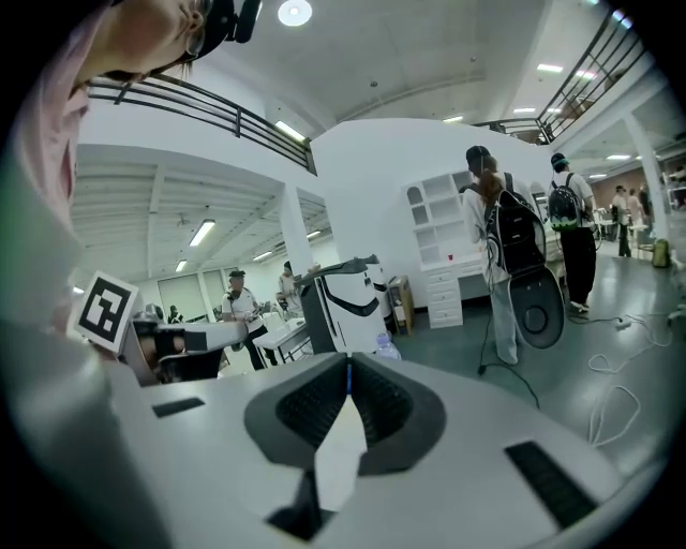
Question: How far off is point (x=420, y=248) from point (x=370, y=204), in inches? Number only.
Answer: 40.8

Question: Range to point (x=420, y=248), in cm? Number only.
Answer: 202.0

